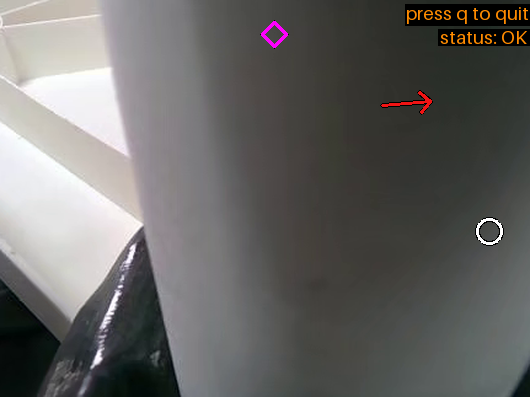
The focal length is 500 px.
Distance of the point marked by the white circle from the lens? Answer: 55 millimeters.
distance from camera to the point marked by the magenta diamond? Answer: 46 millimeters.
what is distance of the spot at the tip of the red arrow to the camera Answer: 46 millimeters.
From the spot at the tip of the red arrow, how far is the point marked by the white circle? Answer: 18 millimeters.
